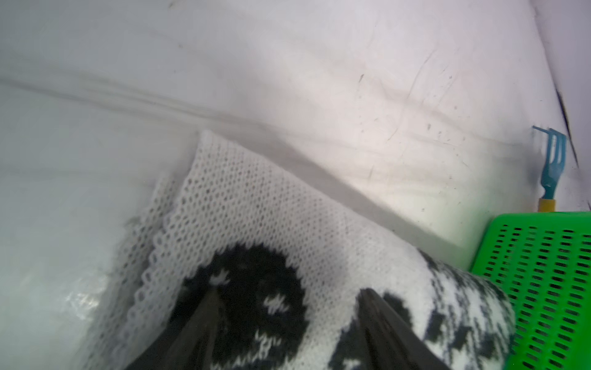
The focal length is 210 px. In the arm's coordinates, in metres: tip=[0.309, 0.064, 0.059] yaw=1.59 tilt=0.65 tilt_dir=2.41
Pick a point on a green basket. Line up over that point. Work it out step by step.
Green basket: at (534, 253)
Where the gripper would land: (292, 299)
Gap right in the picture ≈ 0.277 m
Gap up in the picture ≈ -0.021 m (measured in the arm's xy plane; from this camera angle, the point appears above the landing spot)
Picture right, in the arm's axes = (cos(yaw), sin(yaw)) = (cos(1.59), sin(1.59)) = (-0.019, 1.000)
Picture up, in the arm's axes = (-sin(yaw), cos(yaw)) = (-1.000, -0.019)
Move = gap right · picture right + gap up · picture up = 0.277 · (-0.019, 1.000) + (-0.021) · (-1.000, -0.019) = (0.016, 0.277) m
Target = tip + move = (0.309, 0.064) + (0.016, 0.277) = (0.325, 0.341) m
Distance to move = √(0.016² + 0.277²) = 0.277 m
Lined up before moving (within 0.02 m)? 0.277 ≥ 0.02, so no
